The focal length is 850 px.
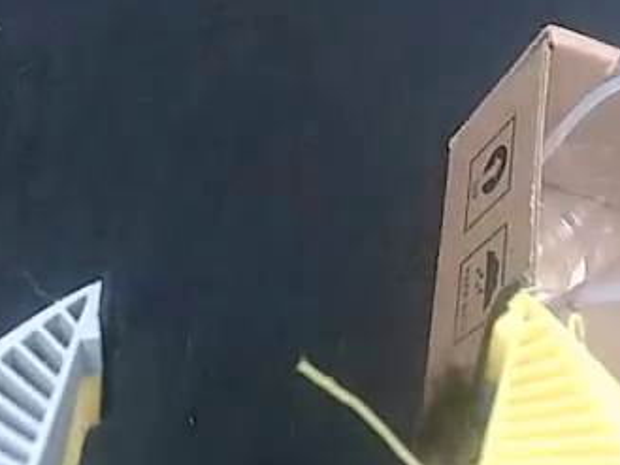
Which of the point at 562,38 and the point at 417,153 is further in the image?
the point at 417,153

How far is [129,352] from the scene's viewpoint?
0.194 metres

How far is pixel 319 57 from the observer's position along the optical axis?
0.819ft

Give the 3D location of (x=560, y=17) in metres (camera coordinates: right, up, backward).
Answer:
(0.081, 0.070, -0.289)

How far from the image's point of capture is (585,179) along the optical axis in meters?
0.224

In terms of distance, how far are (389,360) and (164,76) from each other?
95mm

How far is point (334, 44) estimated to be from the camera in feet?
0.833

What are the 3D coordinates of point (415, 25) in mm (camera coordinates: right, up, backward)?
(32, 64, -268)

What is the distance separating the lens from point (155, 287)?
20.3 centimetres

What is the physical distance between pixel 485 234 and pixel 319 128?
0.193ft

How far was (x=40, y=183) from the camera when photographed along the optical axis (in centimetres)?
20.4

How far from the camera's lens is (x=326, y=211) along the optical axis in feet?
0.748

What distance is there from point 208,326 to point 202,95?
0.217 feet

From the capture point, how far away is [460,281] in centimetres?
21.0

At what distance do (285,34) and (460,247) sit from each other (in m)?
0.082

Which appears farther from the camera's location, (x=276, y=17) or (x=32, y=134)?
(x=276, y=17)

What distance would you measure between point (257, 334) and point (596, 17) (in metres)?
0.168

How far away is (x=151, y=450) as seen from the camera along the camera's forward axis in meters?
0.187

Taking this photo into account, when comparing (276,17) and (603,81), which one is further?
(276,17)

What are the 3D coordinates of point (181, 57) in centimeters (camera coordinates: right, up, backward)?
(-3.5, 4.9, -23.3)

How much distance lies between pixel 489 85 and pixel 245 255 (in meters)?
0.100
